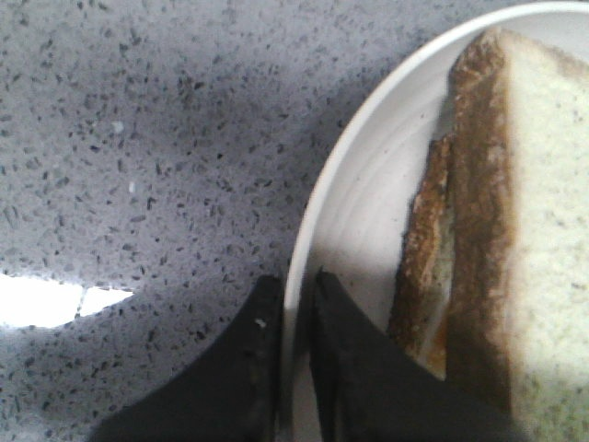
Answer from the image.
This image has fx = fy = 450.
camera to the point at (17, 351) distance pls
Approximately 0.121 meters.

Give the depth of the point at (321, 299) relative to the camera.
0.103 meters, roughly.

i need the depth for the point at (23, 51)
It's about 0.124 meters away.

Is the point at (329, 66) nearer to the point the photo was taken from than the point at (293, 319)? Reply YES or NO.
NO

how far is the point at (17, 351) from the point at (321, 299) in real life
Close to 0.084 meters.

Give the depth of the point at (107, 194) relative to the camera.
It's about 0.128 meters away.

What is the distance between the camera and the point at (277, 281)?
I'd estimate 0.114 meters.

